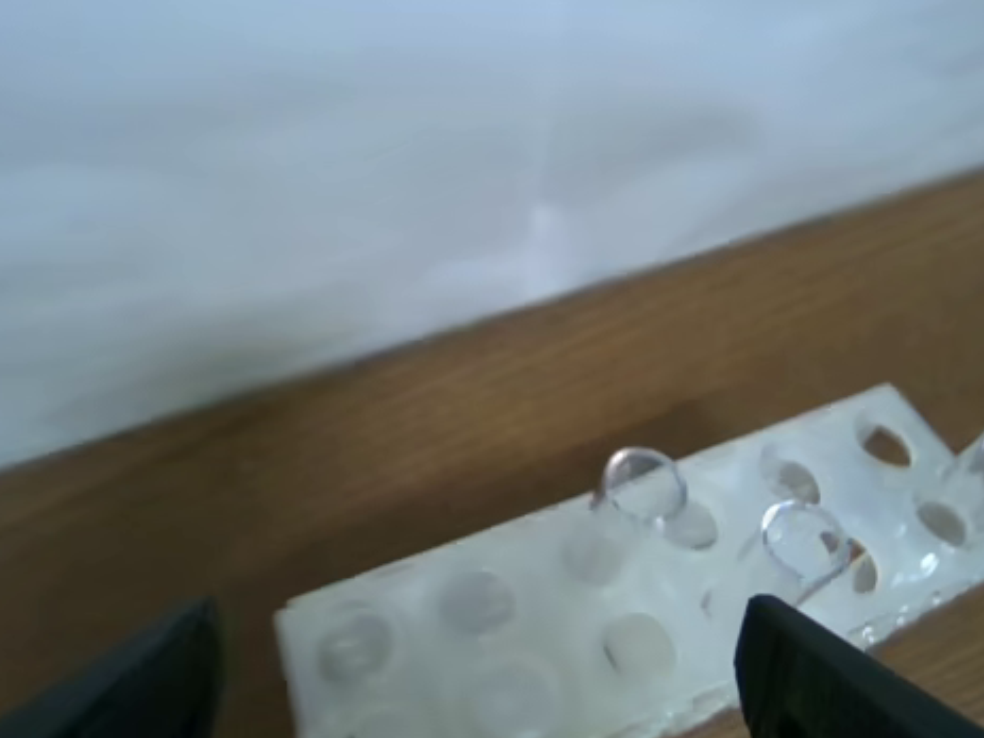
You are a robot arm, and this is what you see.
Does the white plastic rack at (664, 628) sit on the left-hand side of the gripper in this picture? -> No.
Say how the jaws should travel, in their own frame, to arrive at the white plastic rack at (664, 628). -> 4.1 cm right, 4.8 cm down, 5.1 cm forward.
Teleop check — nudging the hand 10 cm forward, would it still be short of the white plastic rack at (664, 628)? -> No.
